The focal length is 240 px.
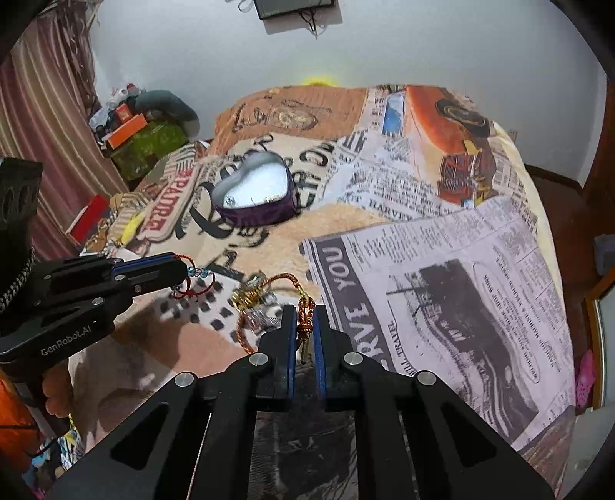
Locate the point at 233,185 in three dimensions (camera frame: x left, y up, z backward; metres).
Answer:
(0.084, 0.088, -0.285)

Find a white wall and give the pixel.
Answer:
(423, 42)

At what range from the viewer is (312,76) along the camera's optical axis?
105.4cm

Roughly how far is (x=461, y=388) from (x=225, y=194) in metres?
0.30

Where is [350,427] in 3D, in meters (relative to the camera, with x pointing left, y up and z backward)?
(-0.025, -0.085, -0.092)

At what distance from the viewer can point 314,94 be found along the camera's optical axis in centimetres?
58.1

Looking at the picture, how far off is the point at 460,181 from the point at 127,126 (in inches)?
64.67

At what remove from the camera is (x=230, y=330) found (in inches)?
5.89

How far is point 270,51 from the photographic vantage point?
37.80 inches

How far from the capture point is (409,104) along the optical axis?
48.0 cm

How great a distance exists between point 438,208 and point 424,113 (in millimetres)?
395

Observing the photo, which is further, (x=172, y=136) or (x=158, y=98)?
(x=172, y=136)

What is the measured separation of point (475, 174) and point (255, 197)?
1.303 ft

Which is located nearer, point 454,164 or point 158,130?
point 454,164

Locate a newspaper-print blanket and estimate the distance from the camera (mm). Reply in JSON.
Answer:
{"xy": [442, 277], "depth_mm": 178}

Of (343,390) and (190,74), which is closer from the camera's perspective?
(343,390)

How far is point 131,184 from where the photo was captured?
1.45 m

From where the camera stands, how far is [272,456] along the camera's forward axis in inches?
3.18

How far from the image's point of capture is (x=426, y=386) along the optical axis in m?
0.06
